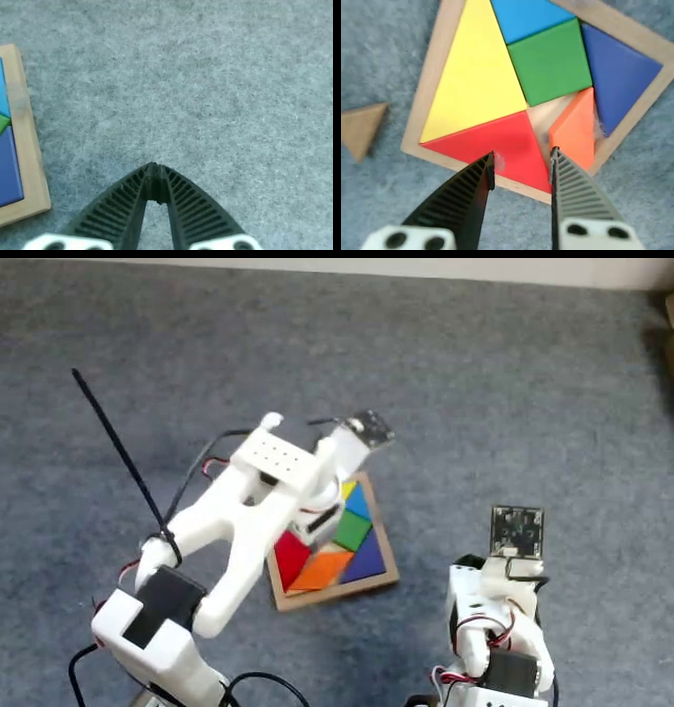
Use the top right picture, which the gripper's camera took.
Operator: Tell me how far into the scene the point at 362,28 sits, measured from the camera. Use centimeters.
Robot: 11.9 cm.
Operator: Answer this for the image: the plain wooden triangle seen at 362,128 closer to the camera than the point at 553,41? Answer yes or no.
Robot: No.
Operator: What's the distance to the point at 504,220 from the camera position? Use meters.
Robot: 0.186 m.
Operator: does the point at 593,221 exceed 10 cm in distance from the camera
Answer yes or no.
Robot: No.
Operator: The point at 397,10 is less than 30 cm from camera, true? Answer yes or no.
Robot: Yes.
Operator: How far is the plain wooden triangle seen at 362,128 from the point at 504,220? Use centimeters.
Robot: 12.0 cm.
